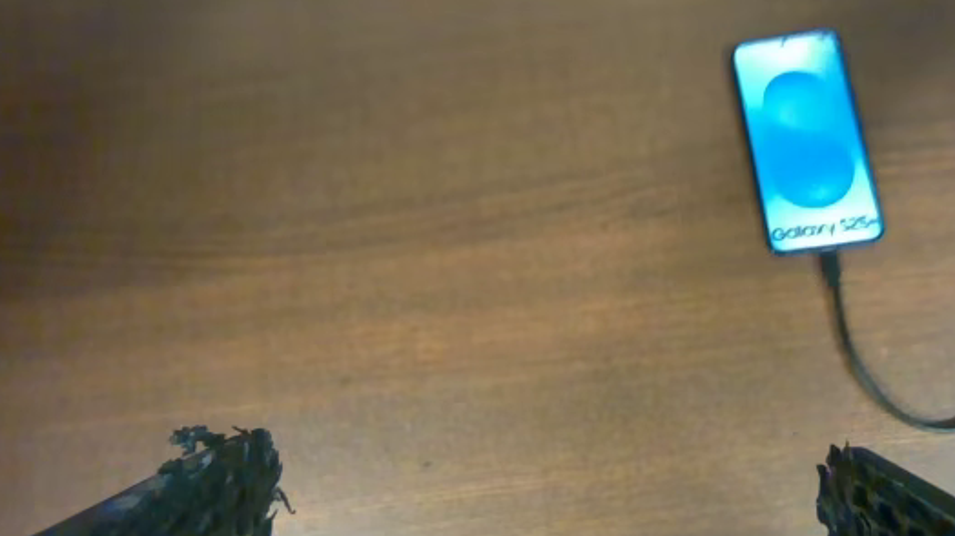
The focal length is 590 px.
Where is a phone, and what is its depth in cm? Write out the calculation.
Position in the image: (808, 152)
Opposite edges: (752, 153), (861, 131)
Size in the image = √((861 − 752)² + (153 − 131)²) = 111 px
True size ≈ 7.5 cm
Distance = focal length × true size ÷ size in the image = 590 × 7.5 ÷ 111 = 39.9 cm
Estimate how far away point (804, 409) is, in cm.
37.8
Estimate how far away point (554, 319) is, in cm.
40.5
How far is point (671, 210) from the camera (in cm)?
41.4
